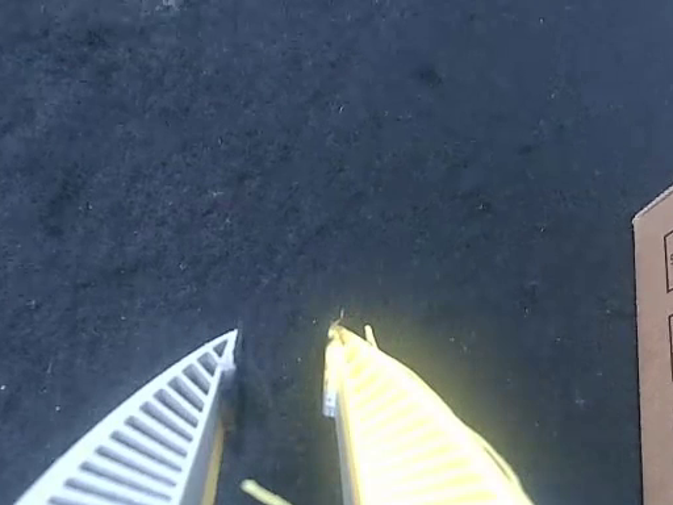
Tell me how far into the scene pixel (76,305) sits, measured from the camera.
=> 177 mm
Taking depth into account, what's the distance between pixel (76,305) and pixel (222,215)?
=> 55 mm
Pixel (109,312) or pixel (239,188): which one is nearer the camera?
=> pixel (109,312)
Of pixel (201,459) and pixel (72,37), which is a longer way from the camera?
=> pixel (72,37)
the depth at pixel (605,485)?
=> 189 mm
